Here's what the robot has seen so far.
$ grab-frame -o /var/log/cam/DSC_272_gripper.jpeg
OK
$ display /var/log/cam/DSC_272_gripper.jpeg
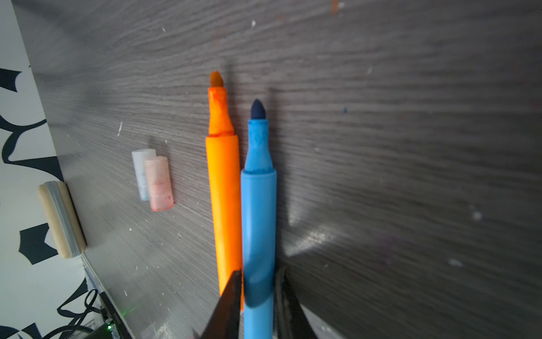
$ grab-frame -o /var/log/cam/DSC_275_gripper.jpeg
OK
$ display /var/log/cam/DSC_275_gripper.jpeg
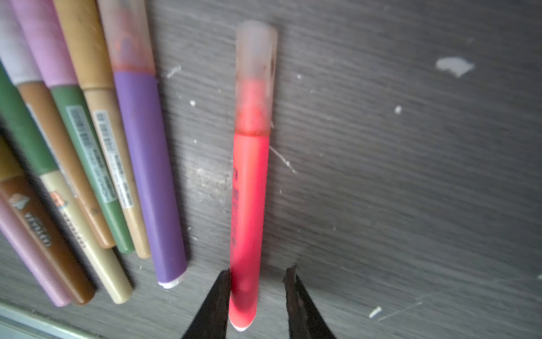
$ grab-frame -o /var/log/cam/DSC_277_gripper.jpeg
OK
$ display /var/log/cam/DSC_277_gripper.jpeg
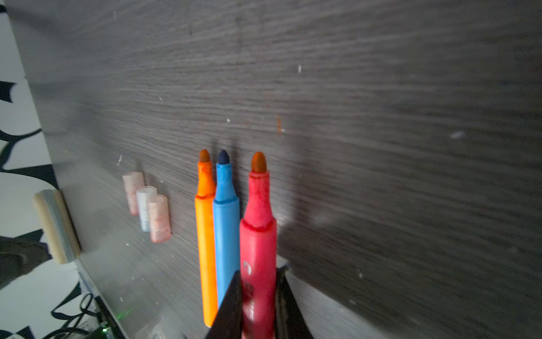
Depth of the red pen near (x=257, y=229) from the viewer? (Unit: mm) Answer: 70 mm
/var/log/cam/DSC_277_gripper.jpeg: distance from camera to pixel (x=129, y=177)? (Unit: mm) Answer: 170 mm
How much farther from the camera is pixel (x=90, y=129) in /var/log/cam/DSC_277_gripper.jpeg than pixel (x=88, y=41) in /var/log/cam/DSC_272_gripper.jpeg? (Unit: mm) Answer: 58 mm
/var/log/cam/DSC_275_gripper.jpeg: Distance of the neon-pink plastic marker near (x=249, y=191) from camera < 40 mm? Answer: nope
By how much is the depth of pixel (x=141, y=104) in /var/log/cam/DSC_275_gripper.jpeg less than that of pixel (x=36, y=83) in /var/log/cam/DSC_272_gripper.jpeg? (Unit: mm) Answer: 337 mm
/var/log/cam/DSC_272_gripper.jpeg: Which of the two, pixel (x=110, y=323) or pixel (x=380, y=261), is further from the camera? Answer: pixel (x=110, y=323)
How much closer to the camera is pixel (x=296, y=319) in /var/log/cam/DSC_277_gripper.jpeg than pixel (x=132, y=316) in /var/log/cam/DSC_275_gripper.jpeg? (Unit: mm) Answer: 62 mm
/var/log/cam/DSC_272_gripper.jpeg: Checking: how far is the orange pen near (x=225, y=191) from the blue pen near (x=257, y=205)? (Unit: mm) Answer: 18 mm
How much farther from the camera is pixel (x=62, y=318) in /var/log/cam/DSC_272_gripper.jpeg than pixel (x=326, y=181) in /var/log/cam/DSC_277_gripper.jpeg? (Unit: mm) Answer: 509 mm
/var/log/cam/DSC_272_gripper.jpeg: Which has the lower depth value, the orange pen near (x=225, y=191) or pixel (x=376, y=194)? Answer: pixel (x=376, y=194)
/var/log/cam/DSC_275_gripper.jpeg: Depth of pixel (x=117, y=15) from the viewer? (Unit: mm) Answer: 69 mm
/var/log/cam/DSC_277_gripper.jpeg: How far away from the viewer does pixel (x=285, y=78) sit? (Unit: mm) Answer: 79 mm
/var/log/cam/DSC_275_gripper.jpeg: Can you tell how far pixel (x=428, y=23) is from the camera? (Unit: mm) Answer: 68 mm
